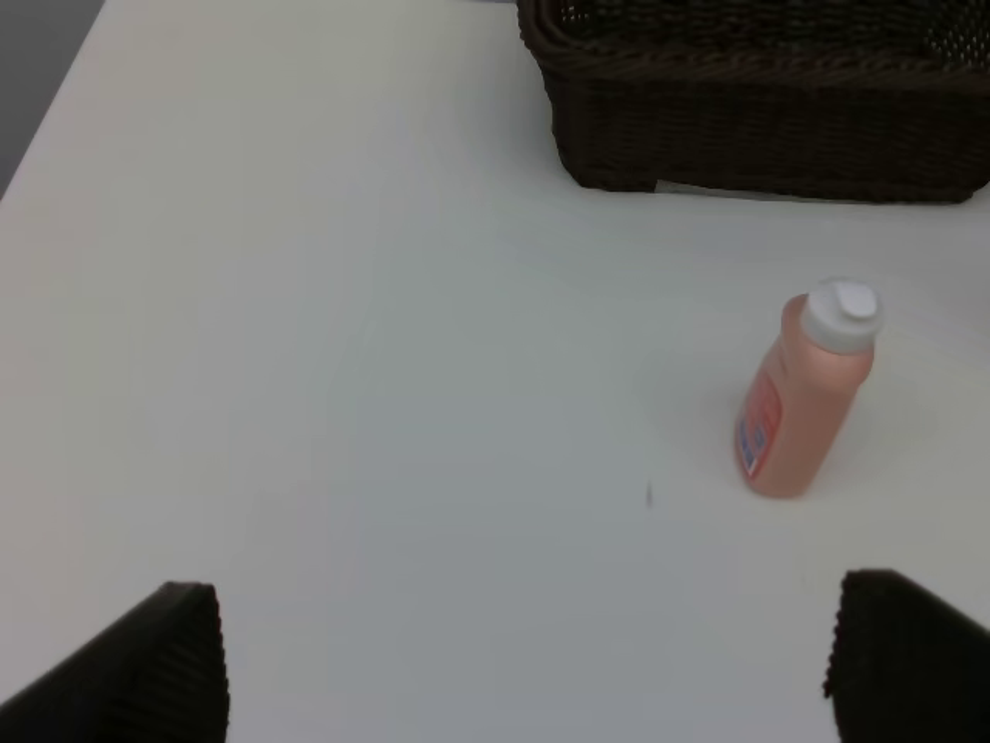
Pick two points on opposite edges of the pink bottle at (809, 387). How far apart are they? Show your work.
Actual span ≈ 3.7 cm
Endpoints: (761, 367), (849, 404)
Apparent span = √((849 − 761)² + (404 − 367)²) = 95 px
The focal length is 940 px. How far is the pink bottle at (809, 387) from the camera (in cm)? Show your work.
Distance from the camera = focal length × actual span / apparent span = 940 × 3.7 / 95 = 36.6 cm
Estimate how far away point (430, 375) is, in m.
0.452
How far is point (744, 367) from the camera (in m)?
0.458
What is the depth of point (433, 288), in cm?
48.7
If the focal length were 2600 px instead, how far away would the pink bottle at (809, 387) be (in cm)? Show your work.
Distance from the camera = focal length × actual span / apparent span = 2600 × 3.7 / 95 = 101.3 cm
